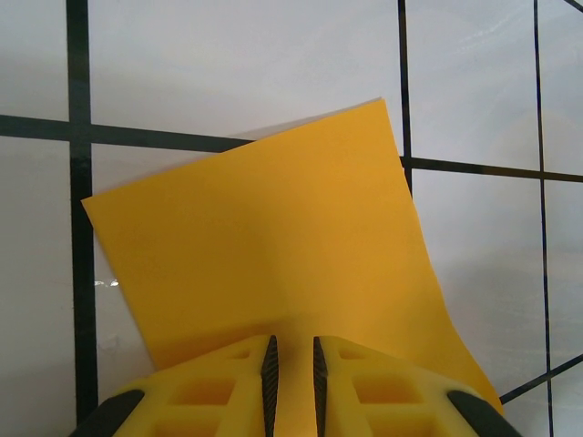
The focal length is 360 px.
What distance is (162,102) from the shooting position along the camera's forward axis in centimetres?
8.3

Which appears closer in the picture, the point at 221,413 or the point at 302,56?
the point at 221,413

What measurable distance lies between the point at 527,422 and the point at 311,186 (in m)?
0.160

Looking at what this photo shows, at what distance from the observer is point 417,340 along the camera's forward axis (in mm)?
127

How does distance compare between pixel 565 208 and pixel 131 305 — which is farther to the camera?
pixel 565 208

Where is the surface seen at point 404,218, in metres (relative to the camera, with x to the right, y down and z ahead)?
(0.039, -0.001, 0.125)

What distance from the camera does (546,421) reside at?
6.90 inches

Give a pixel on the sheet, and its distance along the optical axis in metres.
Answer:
(264, 237), 0.096 metres

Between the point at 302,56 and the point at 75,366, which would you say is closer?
the point at 75,366

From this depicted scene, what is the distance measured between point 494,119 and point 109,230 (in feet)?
0.519

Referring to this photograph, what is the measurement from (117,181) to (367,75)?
0.084m

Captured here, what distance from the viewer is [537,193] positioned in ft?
0.578

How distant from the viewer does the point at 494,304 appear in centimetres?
15.3

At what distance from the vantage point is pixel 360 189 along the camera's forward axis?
0.114 m

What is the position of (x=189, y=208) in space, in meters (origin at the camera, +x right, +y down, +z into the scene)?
(-0.024, -0.003, 0.086)

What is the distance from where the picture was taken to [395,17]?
0.125 metres

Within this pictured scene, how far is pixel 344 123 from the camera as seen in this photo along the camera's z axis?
11.1cm

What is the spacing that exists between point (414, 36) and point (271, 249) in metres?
0.096
